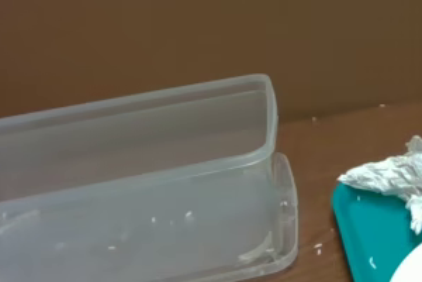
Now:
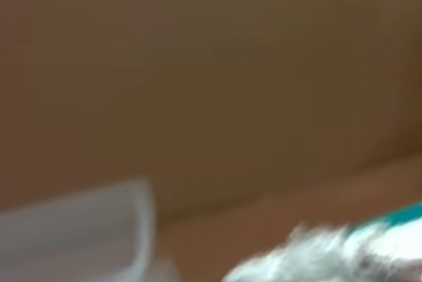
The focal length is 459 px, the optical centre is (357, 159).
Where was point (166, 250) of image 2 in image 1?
[285, 146]
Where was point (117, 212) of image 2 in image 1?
[245, 100]
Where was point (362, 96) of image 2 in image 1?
out of view
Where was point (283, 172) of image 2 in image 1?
[402, 83]
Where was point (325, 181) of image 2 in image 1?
out of view
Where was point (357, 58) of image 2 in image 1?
out of view
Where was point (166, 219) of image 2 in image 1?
[285, 117]
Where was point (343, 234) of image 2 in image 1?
out of view
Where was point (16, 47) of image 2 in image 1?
out of view
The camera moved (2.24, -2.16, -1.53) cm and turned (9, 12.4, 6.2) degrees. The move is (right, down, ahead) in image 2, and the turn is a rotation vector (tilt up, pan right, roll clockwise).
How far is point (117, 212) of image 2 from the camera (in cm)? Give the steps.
Match in image 1: (245, 100)
Lens distortion: small
With the camera's turn undone = (245, 100) rotated by (-9, -12.4, -6.2) degrees = (131, 190)
Parallax in y = 190 - 212 = -22 px
Pixels from centre = 190 - 159 = 31 px
Depth = (focal length * move down - pixels from centre * move ahead) / parallax = (459 * (-2.16) - 31 * (-1.53)) / (-22) = (-991.44 - (-47.43)) / (-22) = -944.01 / (-22) = 42.9 cm
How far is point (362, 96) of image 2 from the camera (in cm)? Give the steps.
Match in image 1: out of view, so can't triangulate
Depth ≈ 65.5 cm
